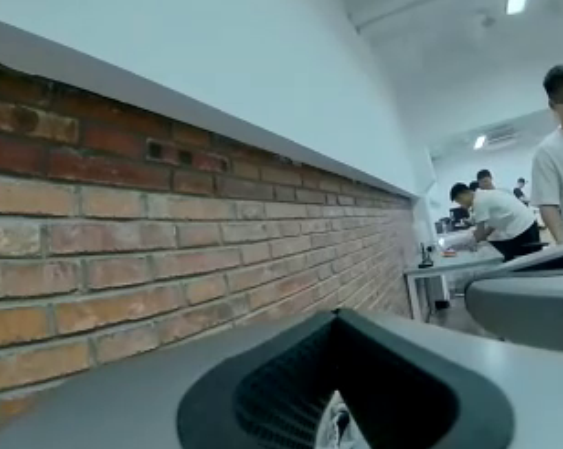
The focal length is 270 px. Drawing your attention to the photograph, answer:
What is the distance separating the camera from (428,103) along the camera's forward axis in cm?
278.5

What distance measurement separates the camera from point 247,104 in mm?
578

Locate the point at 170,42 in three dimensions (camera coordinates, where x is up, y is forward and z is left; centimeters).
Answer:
(30.7, 41.3, 20.6)

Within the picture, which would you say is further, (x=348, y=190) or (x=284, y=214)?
(x=348, y=190)

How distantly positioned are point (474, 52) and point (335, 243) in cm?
313.2

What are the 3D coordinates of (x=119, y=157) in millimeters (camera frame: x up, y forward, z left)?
(112, 470, 297)

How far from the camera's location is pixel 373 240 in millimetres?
1585

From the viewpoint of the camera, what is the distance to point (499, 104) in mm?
2377

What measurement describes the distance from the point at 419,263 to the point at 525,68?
268.8 cm

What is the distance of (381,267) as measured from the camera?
5.297ft

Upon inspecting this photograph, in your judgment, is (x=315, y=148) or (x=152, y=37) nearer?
(x=152, y=37)

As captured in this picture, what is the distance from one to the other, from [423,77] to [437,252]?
2.11 meters

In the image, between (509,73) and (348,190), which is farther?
(509,73)

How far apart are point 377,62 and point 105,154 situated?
8.874 ft

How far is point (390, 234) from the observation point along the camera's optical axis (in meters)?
1.95

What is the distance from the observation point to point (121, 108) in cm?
47.4

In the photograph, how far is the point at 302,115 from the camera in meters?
0.79
